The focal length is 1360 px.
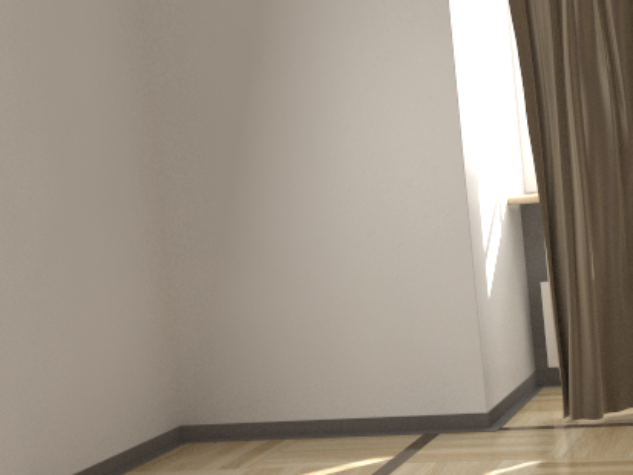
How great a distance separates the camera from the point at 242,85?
5.09 meters

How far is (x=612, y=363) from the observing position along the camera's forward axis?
4.83 metres

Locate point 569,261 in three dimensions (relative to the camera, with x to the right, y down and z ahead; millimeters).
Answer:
(897, 85, 4783)

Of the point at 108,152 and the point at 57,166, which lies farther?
the point at 108,152

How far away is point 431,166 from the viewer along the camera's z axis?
15.9 ft

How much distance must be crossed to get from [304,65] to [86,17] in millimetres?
797

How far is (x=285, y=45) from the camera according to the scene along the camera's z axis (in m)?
5.02

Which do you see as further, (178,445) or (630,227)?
(178,445)

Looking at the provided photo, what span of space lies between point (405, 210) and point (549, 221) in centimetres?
53

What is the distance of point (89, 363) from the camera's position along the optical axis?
15.3 ft

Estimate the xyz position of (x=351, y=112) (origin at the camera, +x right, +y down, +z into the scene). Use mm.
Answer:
(129, -456, 4950)

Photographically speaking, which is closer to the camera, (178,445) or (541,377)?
(178,445)

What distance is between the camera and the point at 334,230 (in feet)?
16.4

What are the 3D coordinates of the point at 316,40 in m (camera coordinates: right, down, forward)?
(0.00, -0.72, 4.97)

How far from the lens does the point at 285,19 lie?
16.4ft

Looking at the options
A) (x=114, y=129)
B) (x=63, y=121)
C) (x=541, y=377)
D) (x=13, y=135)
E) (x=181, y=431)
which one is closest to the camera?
(x=13, y=135)

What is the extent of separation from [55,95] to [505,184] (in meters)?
1.85

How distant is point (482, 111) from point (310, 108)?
0.67m

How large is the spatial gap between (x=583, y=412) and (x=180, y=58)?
199cm

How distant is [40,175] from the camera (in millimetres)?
4463

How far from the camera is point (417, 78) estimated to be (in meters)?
4.85

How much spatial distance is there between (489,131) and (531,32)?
522mm

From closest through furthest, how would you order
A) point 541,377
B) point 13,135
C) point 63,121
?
point 13,135 < point 63,121 < point 541,377
